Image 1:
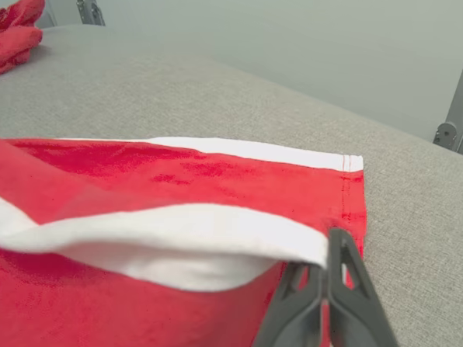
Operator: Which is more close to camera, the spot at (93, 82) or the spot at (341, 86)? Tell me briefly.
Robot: The spot at (93, 82) is closer to the camera.
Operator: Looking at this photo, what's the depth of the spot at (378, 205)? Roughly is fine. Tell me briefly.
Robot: About 27 cm.
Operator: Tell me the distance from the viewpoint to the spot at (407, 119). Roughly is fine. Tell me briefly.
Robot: Its depth is about 62 cm.
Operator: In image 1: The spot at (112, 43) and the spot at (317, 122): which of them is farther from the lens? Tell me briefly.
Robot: The spot at (112, 43) lies farther out.
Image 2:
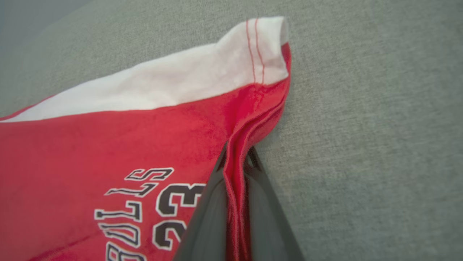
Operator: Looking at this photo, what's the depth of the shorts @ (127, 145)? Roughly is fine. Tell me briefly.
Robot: Around 12 cm.
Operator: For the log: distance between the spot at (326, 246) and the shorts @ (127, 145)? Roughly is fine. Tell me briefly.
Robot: I'd say 13 cm.
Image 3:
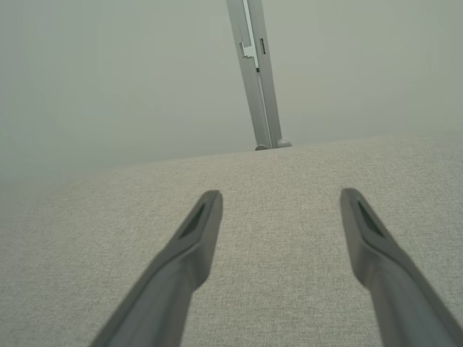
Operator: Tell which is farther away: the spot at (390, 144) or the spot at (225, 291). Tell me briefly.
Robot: The spot at (390, 144) is further away.
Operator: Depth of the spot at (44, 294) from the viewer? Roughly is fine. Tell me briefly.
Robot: 30 cm from the camera.
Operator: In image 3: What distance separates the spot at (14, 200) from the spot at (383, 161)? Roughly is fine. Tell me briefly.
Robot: Estimated: 56 cm.
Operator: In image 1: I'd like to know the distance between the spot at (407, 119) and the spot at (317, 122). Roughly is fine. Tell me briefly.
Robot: 33 cm
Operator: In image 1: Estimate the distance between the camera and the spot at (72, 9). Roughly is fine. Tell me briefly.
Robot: The spot at (72, 9) sits about 101 cm away.
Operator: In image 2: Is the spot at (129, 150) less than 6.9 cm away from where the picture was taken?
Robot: no
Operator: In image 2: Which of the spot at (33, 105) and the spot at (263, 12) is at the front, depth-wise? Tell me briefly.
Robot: It's the spot at (263, 12).
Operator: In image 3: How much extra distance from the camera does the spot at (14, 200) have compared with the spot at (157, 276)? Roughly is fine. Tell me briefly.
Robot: About 43 cm.
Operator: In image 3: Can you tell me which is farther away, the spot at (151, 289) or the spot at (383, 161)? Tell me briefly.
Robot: The spot at (383, 161) is farther.
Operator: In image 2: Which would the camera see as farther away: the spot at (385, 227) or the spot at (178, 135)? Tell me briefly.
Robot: The spot at (178, 135) is further away.
